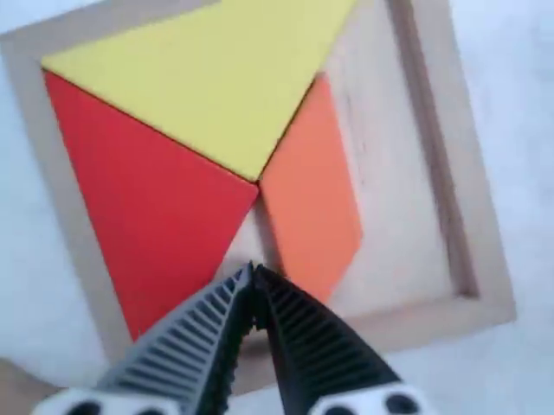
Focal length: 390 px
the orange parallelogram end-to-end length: 0.052 m
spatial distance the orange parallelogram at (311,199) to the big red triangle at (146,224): 0.049 m
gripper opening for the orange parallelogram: 0.026 m
